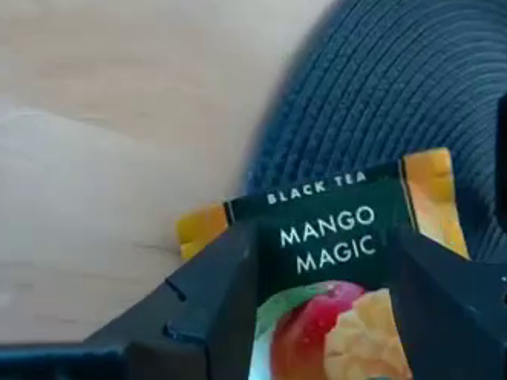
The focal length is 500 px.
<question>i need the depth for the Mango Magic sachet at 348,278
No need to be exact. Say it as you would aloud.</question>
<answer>Four inches</answer>
